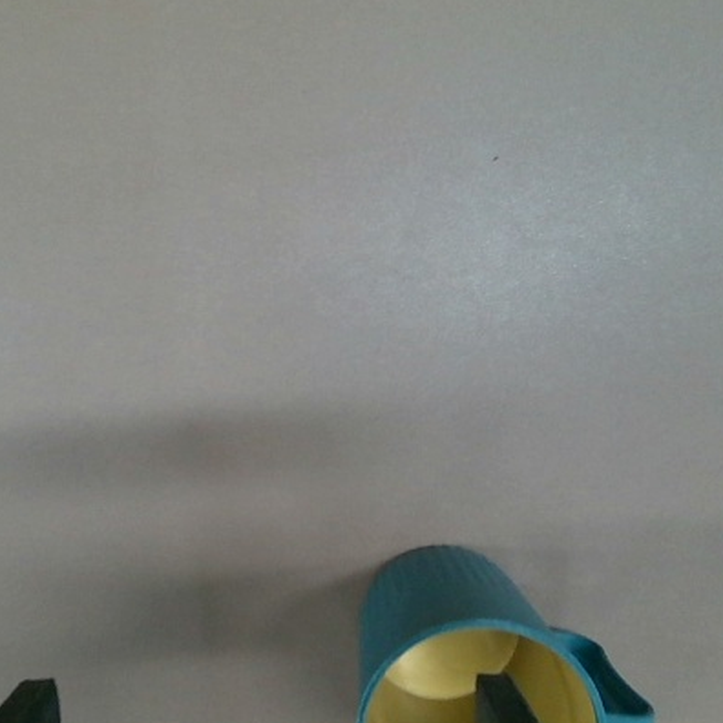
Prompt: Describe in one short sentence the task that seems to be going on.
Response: The gripper seems to be reaching for a mug lying on its side, perhaps to pick it up or set it upright.

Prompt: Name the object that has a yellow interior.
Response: A blue mug

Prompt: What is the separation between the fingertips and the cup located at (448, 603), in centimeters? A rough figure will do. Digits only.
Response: 10

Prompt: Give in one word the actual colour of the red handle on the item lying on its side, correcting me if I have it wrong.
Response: Blue

